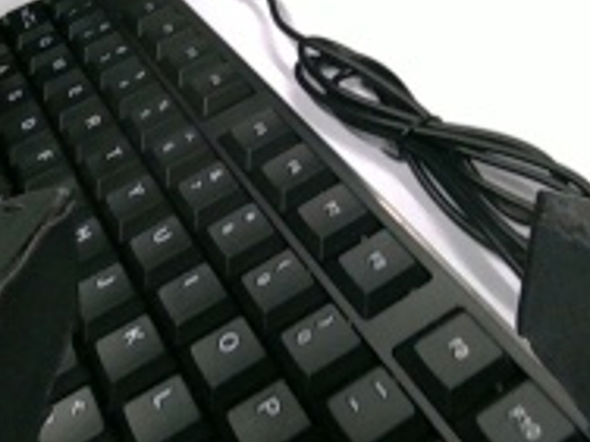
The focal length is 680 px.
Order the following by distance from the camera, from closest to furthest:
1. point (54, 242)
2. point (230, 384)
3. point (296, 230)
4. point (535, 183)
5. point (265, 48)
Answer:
point (54, 242) < point (230, 384) < point (296, 230) < point (535, 183) < point (265, 48)

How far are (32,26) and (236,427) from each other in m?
0.187

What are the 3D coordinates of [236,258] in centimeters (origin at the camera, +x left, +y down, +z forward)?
(1.5, 0.9, 17.2)

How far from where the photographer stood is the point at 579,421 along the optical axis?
0.448ft

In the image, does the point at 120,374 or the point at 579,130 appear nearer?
the point at 120,374

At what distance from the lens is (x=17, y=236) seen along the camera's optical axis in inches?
3.01

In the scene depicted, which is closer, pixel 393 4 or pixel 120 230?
pixel 120 230

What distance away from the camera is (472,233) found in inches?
7.53

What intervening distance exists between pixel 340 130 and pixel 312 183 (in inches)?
1.86

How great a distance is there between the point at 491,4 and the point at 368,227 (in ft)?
0.424

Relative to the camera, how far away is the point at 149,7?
0.818 ft

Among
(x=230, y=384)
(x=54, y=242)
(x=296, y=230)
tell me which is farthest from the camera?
(x=296, y=230)

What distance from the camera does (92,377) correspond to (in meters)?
0.163

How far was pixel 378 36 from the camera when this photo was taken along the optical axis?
0.254 meters

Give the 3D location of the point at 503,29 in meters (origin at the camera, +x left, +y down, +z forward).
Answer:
(-0.074, -0.068, 0.247)

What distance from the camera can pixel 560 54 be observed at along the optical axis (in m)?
0.235

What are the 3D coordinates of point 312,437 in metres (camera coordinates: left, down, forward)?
(-0.003, 0.044, 0.143)

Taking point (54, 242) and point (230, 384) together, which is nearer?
point (54, 242)

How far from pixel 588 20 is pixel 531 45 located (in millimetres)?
23

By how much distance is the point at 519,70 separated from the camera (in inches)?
9.15

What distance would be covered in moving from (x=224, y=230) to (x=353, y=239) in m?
0.033

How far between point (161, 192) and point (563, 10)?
0.159 metres

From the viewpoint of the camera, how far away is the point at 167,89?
22.1 cm
